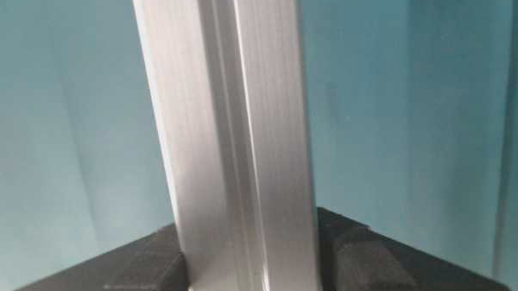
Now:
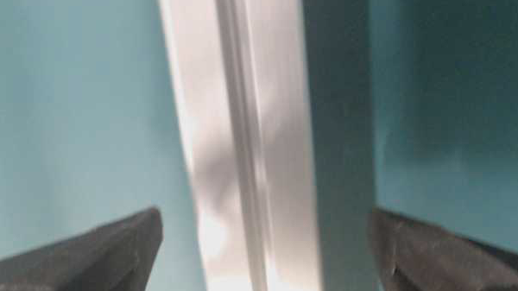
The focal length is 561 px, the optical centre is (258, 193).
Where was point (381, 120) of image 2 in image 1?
[325, 40]
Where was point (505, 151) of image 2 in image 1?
[382, 55]
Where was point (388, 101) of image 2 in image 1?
[328, 31]
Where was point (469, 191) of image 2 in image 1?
[366, 74]
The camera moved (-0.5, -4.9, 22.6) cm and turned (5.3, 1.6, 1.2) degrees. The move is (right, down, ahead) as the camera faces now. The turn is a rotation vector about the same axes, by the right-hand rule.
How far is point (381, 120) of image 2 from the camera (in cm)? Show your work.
Match in image 1: (325, 40)
Lens distortion: small
With the camera's turn undone = (325, 40) rotated by (-5.3, -1.6, -1.2) degrees = (305, 94)
Parallax in x = 305 − 381 = -76 px
Pixels from centre = 305 − 258 = 47 px
Depth = (focal length × move right − pixels from centre × move ahead) ÷ parallax = (561 × (-0.5) − 47 × 22.6) ÷ (-76) = (-280.5 − 1062.2) ÷ (-76) = -1342.7 ÷ (-76) = 17.7 cm
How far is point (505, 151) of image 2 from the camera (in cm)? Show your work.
Match in image 1: (382, 55)
Lens distortion: small
With the camera's turn undone = (382, 55) rotated by (-5.3, -1.6, -1.2) degrees = (361, 107)
Parallax in x = 361 − 505 = -144 px
Pixels from centre = 361 − 258 = 103 px
Depth = (focal length × move right − pixels from centre × move ahead) ÷ parallax = (561 × (-0.5) − 103 × 22.6) ÷ (-144) = (-280.5 − 2327.8) ÷ (-144) = -2608.3 ÷ (-144) = 18.1 cm
